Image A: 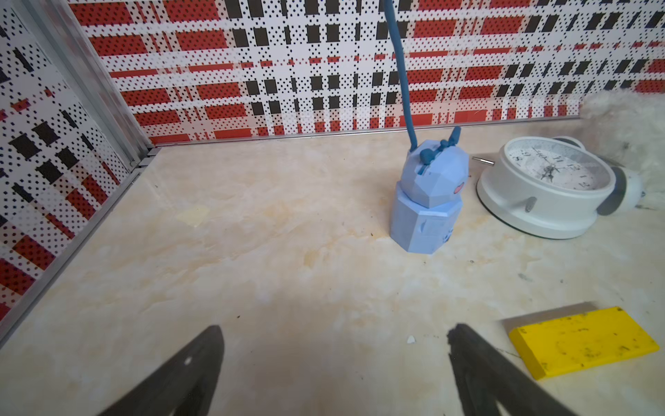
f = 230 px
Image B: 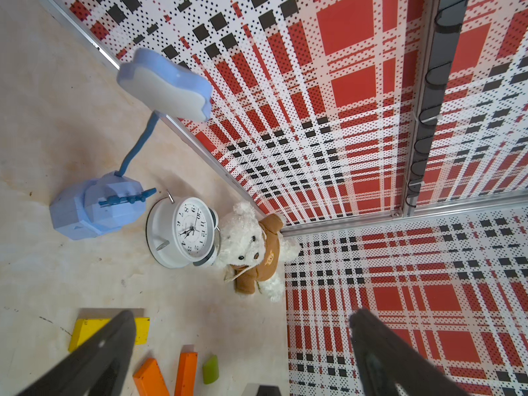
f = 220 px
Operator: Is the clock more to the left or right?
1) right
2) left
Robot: 2
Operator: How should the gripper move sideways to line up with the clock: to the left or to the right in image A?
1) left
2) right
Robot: 2
